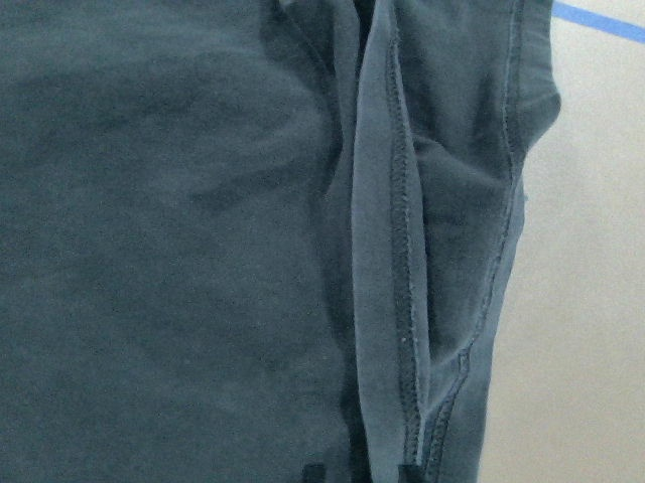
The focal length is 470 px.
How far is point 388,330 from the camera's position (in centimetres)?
17.5

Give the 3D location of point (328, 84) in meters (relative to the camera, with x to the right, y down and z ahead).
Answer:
(0.002, -0.070, 0.207)

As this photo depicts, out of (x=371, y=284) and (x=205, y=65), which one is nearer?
(x=371, y=284)

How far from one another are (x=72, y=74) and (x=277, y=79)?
0.274ft

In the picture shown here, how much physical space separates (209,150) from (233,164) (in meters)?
0.011

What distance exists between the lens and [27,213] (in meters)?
0.174

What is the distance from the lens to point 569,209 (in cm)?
22.0

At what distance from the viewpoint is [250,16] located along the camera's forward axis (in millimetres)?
211

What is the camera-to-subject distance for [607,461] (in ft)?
0.641

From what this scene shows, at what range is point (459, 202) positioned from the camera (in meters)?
0.187

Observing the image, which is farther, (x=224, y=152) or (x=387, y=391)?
(x=224, y=152)

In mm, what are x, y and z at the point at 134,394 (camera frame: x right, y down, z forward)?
(-68, 56, 168)

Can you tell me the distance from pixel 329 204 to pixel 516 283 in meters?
0.091

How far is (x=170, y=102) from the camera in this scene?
194mm

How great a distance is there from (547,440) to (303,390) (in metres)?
0.105

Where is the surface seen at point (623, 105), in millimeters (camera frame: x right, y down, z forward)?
(154, -70, 239)

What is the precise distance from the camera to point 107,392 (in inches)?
6.54

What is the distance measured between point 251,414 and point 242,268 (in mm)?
55

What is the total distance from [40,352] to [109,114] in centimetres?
9.5

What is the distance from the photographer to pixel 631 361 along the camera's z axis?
20.7 centimetres

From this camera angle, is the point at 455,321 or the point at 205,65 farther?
the point at 205,65
